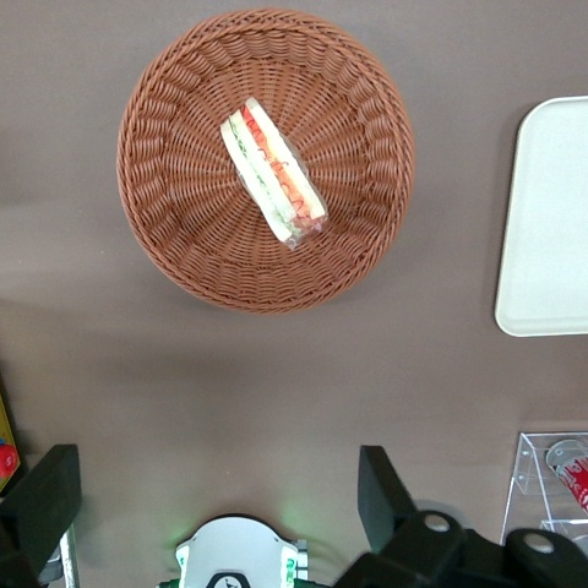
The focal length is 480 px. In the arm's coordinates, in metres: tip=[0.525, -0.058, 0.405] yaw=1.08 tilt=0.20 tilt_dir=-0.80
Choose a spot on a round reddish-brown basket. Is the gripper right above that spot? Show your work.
Round reddish-brown basket: pixel (321, 86)
Spot straight below the gripper: (266, 224)
Gap right in the image ≈ 0.057 m
Gap up in the image ≈ 0.140 m
Image right, in the arm's axes = (cos(yaw), sin(yaw)) = (cos(1.08), sin(1.08)) = (0.471, 0.882)
Image up, in the arm's axes = (-sin(yaw), cos(yaw)) = (-0.882, 0.471)
Move = gap right × image right + gap up × image up = 0.057 × (0.471, 0.882) + 0.140 × (-0.882, 0.471) = (-0.097, 0.116) m
Target = tip + move = (0.525, -0.058) + (-0.097, 0.116) = (0.428, 0.058) m
Distance to move = √((-0.097)² + 0.116²) = 0.151 m
Lined up (within 0.02 m)? 0.151 ≥ 0.02, so no
